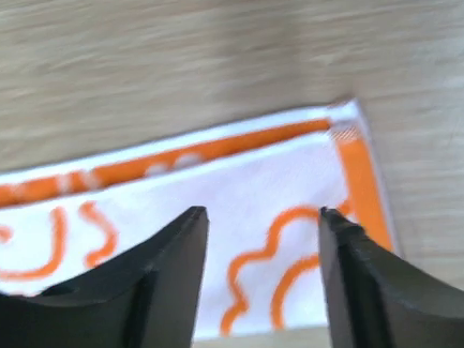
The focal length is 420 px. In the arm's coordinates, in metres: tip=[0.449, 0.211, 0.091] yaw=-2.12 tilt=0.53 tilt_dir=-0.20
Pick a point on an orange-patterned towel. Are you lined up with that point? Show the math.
Orange-patterned towel: at (46, 224)
Where the gripper would land: (291, 148)
Offset right in the image ≈ -0.154 m
Offset up in the image ≈ -0.061 m
Image right, in the arm's axes = (cos(yaw), sin(yaw)) = (cos(-2.12), sin(-2.12)) = (-0.522, -0.853)
Image up, in the arm's axes = (-sin(yaw), cos(yaw)) = (0.853, -0.522)
Move = offset right · image right + offset up · image up = -0.154 · (-0.522, -0.853) + (-0.061) · (0.853, -0.522) = (0.028, 0.163) m
New position = tip + move = (0.449, 0.211) + (0.028, 0.163) = (0.477, 0.374) m
Length of the move = √(0.028² + 0.163²) = 0.165 m
Lined up (within 0.02 m)? 0.165 ≥ 0.02, so no
